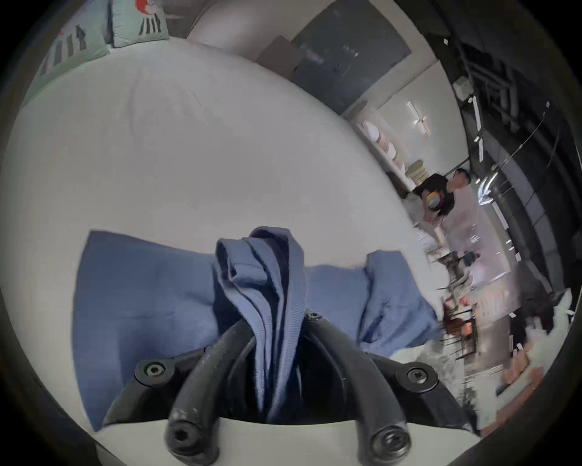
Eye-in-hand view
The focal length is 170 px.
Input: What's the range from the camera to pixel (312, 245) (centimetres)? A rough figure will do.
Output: 20 centimetres.
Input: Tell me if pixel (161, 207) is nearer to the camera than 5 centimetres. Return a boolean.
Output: false
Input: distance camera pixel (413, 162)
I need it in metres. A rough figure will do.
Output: Somewhere near 3.41 metres.
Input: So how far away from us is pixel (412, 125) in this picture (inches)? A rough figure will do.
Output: The depth is 100 inches.
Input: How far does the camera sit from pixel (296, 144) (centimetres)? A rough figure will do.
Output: Its depth is about 32 centimetres.
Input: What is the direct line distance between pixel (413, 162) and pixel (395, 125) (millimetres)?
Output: It comes to 1368 millimetres.
